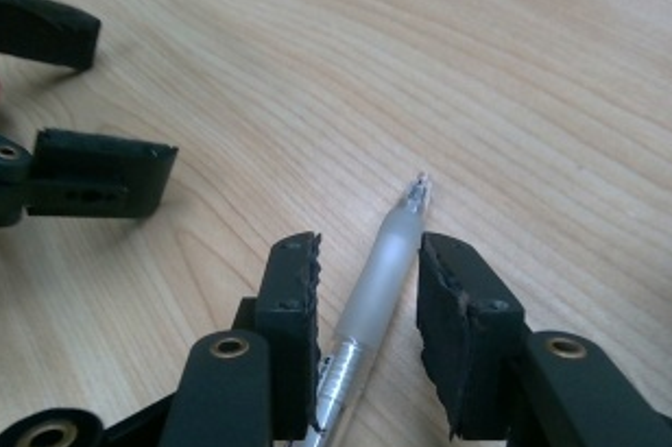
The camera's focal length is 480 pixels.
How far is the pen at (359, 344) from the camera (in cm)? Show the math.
Physical size: about 1.1 cm
Endpoints: (335, 335), (375, 351)
Size in the image = sqrt((375 - 335)^2 + (351 - 335)^2) = 43 px
Distance from the camera = focal length * physical size / size in the image = 480 * 1.1 / 43 = 12.3 cm
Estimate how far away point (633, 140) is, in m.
0.137
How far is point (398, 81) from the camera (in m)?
0.167
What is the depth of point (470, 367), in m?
0.073
